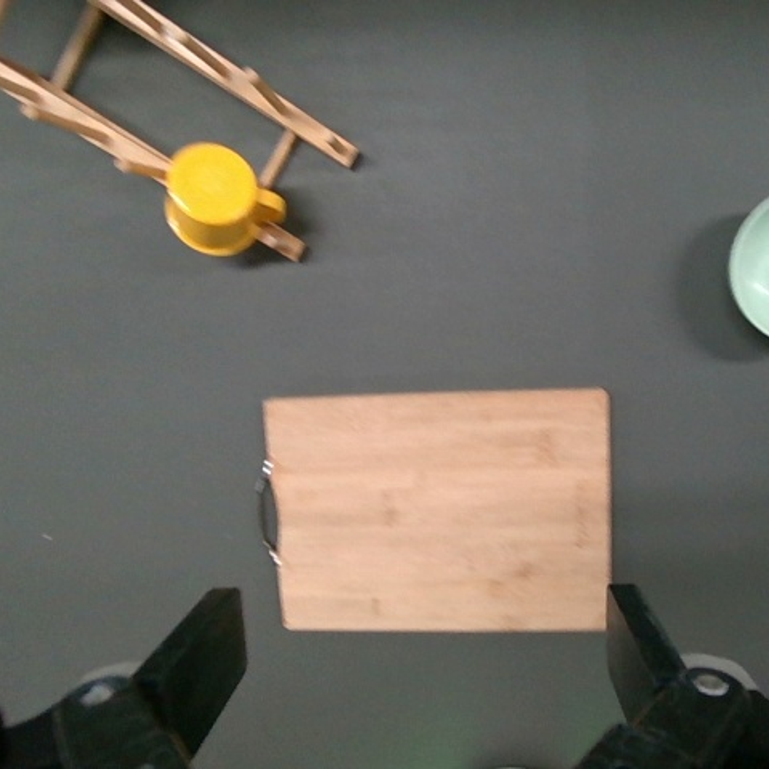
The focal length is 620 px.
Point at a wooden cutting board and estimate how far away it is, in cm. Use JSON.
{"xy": [438, 511], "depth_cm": 60.9}
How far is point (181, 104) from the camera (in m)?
0.588
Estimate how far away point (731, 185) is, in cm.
56.0
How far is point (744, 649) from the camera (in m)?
0.615
